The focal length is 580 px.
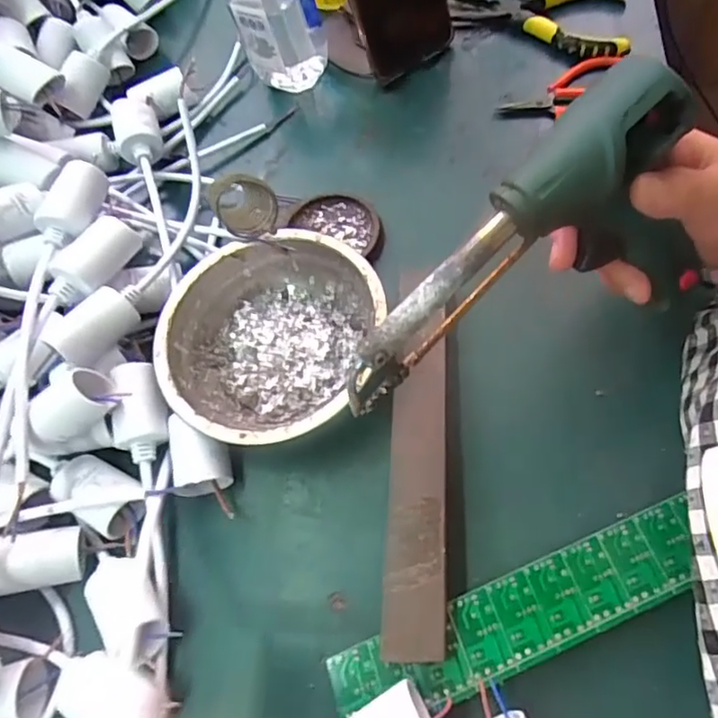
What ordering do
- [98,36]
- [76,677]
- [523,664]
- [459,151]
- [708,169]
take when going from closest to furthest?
1. [708,169]
2. [523,664]
3. [76,677]
4. [459,151]
5. [98,36]

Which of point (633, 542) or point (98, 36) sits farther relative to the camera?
point (98, 36)

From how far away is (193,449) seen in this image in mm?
336

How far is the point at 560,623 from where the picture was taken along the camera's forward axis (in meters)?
0.28

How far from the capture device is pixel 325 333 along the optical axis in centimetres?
36.4

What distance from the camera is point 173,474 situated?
1.087 feet

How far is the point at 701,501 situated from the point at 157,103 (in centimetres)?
43.9

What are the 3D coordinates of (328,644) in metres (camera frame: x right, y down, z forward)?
(-0.011, 0.139, 0.309)

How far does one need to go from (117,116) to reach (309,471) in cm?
29.0

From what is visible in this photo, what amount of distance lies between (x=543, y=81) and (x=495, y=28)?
0.06 m

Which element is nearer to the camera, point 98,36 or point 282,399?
point 282,399

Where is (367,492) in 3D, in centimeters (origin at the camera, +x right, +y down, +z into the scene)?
(0.8, 7.3, 33.8)

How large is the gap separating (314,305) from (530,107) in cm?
21.3

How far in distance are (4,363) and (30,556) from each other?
10.3 cm

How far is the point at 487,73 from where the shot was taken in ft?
1.34

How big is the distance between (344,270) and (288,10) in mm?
207

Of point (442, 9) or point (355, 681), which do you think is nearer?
point (355, 681)

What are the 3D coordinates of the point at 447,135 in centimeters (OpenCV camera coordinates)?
(6.8, -16.7, 41.6)

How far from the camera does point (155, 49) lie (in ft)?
1.61

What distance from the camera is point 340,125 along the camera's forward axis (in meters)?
0.44

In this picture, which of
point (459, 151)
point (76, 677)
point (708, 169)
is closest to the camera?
point (708, 169)

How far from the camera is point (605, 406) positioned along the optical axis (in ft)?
1.06

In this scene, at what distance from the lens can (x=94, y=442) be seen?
356 millimetres
